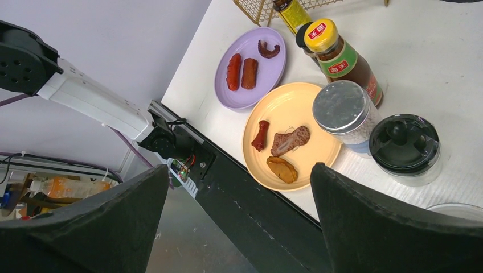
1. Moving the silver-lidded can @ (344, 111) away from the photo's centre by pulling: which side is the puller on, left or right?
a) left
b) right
b
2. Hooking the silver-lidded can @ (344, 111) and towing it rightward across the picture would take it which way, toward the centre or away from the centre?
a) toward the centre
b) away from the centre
b
